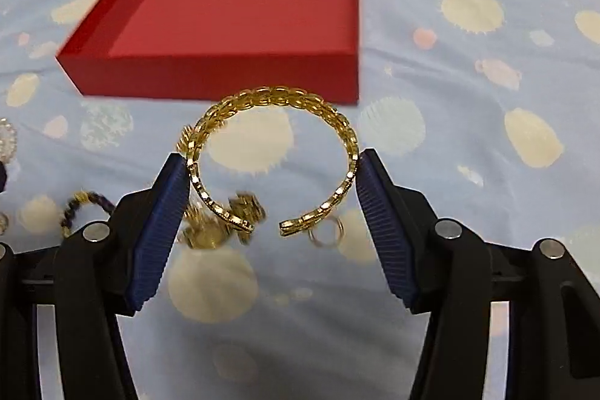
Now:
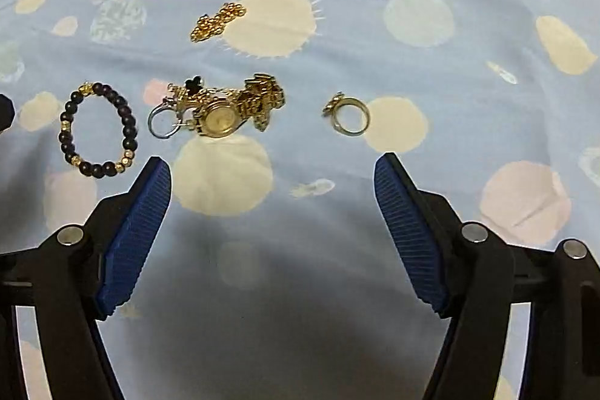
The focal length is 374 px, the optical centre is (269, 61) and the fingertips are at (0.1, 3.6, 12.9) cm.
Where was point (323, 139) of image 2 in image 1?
[301, 252]
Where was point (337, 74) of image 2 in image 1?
[313, 189]
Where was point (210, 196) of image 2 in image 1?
[202, 305]
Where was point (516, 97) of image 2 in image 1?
[483, 201]
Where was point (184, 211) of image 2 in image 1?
[182, 317]
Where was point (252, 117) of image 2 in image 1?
[236, 231]
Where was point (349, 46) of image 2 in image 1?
[324, 160]
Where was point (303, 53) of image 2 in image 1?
[282, 169]
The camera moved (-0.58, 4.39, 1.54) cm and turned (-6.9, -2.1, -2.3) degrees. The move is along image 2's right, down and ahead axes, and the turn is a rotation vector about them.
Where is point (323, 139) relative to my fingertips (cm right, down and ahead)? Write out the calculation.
In image 1: (301, 252)
Lens distortion: too large to triangulate
Depth by eye ~ 18.0 cm
Right of the camera ~ 2.7 cm
Down from the camera ~ 3.9 cm
From the fingertips = (right, down, depth) - fingertips = (2.7, 3.9, 18.0) - (0.1, 3.6, 12.9) = (2.6, 0.3, 5.1) cm
Between the fingers? no
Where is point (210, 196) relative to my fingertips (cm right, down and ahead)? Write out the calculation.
In image 1: (202, 305)
Lens distortion: too large to triangulate
Depth by eye ~ 16.9 cm
Right of the camera ~ -2.8 cm
Down from the camera ~ 6.5 cm
From the fingertips = (right, down, depth) - fingertips = (-2.8, 6.5, 16.9) - (0.1, 3.6, 12.9) = (-2.9, 2.9, 4.0) cm
Between the fingers? no
